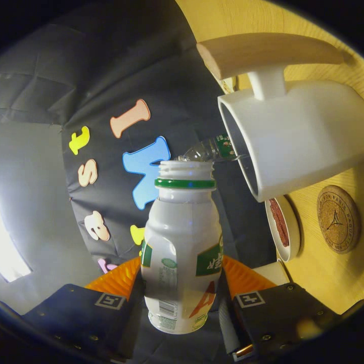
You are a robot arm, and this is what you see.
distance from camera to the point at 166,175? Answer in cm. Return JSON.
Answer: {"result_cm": 9.6}
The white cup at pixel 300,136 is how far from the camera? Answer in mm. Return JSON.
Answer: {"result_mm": 53}
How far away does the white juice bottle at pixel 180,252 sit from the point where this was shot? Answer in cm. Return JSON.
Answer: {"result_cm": 8.5}
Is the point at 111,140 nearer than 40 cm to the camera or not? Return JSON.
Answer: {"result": false}
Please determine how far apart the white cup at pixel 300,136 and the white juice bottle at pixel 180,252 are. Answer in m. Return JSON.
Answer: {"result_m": 0.089}
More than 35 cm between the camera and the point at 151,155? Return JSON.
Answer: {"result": true}
